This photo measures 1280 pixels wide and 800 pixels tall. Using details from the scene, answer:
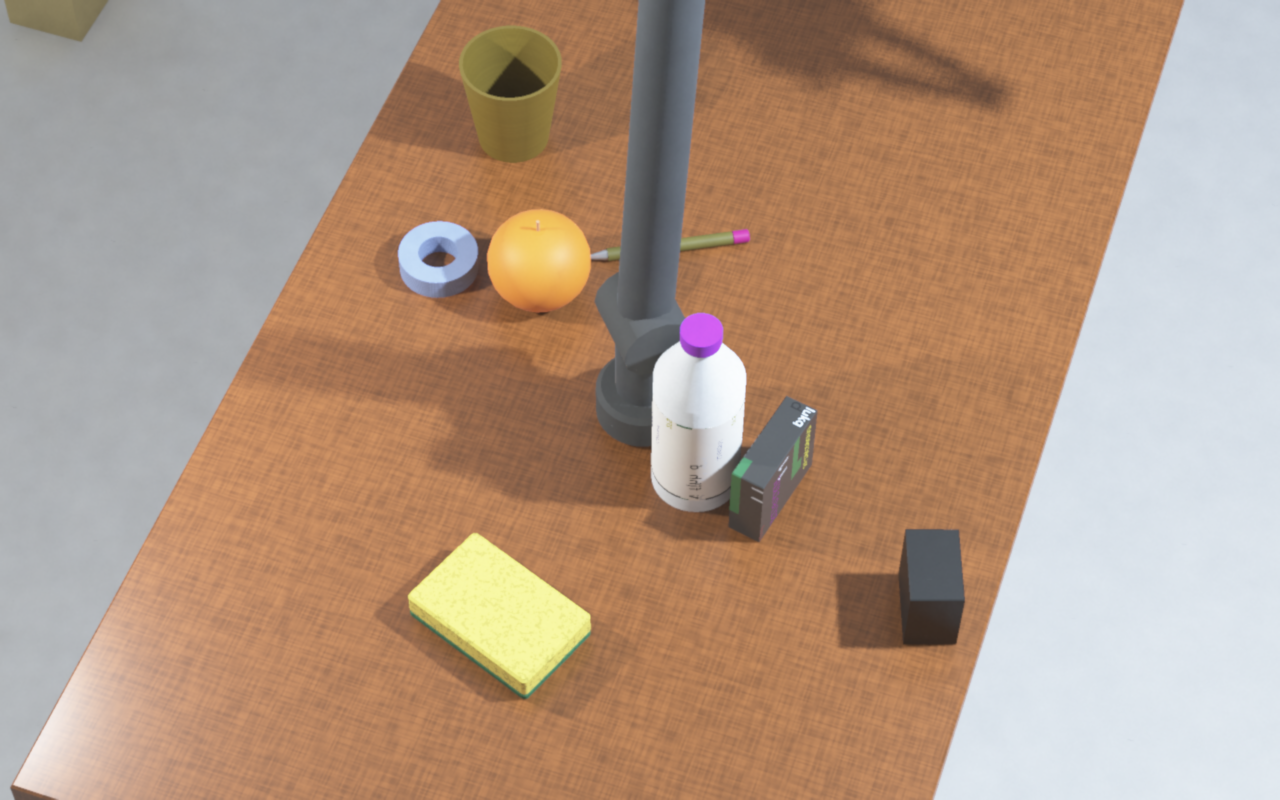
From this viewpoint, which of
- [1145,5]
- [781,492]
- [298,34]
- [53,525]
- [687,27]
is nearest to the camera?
[687,27]

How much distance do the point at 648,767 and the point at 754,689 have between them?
0.326 ft

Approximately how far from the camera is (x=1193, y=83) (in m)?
3.51

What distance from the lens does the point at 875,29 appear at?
7.546 ft

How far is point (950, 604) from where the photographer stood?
188.9 centimetres

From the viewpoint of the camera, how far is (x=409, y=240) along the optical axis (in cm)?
213.1

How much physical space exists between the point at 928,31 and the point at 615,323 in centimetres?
51.5

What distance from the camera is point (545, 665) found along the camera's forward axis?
1.90 metres

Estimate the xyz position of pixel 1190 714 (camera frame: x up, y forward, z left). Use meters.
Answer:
(-0.349, 2.950, -0.611)

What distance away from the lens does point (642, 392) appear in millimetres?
2001

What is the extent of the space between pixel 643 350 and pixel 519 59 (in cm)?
36.9

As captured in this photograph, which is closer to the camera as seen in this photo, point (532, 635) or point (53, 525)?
point (532, 635)

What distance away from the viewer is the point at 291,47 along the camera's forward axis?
3.54 m

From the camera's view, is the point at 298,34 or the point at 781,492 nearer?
the point at 781,492

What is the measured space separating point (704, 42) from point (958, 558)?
0.60 metres

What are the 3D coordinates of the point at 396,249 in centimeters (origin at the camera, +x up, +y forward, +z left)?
(12.2, 215.0, 19.7)

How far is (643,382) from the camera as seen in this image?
1991 mm

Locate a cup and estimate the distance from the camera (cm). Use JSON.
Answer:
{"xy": [511, 90], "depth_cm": 222.0}
